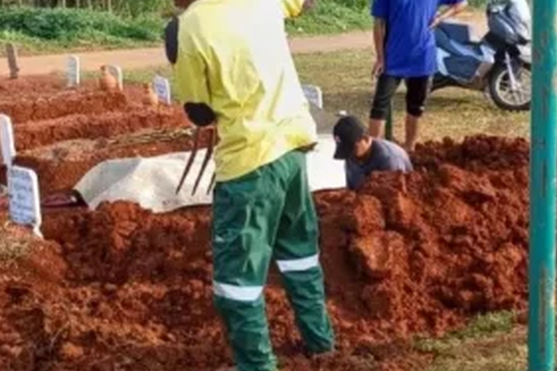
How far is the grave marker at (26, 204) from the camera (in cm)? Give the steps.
Edges: (23, 165), (25, 228)
Actual size across the view ≈ 34.4 cm
Apparent size = √((25 - 23)² + (228 - 165)²) = 63 px
Focal length ≈ 1050 px
Distance = focal length × actual size / apparent size = 1050 × 34.4 / 63 = 573.3 cm
